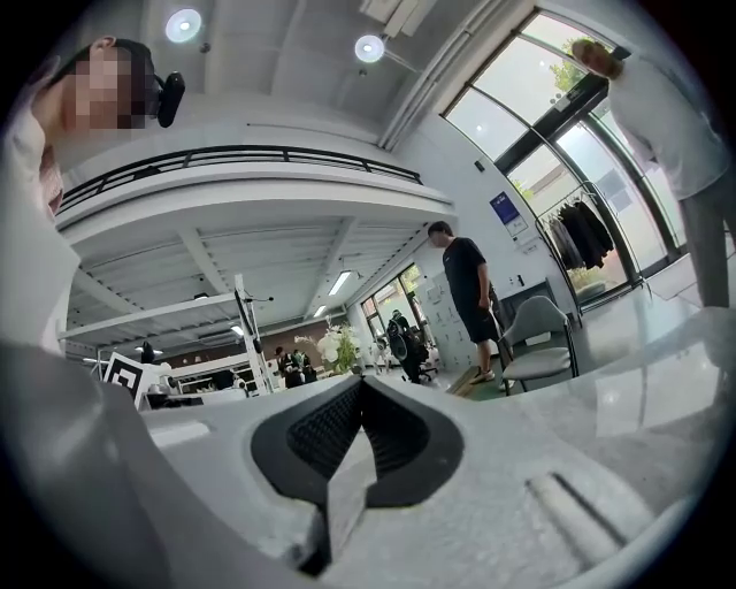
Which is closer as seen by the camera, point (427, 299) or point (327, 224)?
point (327, 224)

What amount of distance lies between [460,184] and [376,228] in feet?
5.646

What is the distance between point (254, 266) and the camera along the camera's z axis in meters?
2.560

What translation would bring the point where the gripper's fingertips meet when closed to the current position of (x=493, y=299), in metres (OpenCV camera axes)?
(1.215, 0.015, 1.300)

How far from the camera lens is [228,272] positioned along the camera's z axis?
7.836 ft

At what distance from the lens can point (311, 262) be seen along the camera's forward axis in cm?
316.6

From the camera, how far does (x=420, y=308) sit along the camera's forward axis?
14.409 ft

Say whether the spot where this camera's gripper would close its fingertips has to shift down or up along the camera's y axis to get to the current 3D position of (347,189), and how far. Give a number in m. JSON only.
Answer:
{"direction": "up", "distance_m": 1.201}

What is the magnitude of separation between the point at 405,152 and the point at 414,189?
198.9 cm

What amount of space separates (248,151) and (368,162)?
6.184 ft

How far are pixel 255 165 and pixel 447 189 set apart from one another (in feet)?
10.068

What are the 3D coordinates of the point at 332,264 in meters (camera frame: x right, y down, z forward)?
(-0.583, -0.522, 3.140)

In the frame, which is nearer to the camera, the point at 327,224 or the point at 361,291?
the point at 327,224

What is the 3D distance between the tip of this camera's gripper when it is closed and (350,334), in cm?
43.1

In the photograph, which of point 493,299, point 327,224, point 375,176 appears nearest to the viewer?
point 493,299

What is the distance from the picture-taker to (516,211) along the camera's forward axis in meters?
1.945

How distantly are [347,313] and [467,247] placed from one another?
413.4 cm

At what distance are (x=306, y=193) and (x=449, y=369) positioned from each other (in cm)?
358.0

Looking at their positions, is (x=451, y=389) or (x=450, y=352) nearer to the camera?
(x=451, y=389)

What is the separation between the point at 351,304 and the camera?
530.3 cm

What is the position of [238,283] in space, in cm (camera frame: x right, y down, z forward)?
(-89.3, -6.3, 107.7)

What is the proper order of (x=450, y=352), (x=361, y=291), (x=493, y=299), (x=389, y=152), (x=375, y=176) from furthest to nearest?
1. (x=361, y=291)
2. (x=389, y=152)
3. (x=450, y=352)
4. (x=375, y=176)
5. (x=493, y=299)

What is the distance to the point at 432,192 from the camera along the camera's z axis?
250.7 centimetres

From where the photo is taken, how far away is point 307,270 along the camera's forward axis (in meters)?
3.416

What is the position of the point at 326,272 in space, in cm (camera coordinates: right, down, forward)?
(-77.4, -40.7, 341.8)

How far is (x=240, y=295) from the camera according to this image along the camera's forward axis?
1050 millimetres

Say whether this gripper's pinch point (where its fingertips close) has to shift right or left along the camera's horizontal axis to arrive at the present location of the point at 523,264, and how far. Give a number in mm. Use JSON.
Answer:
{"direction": "right", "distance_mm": 2350}
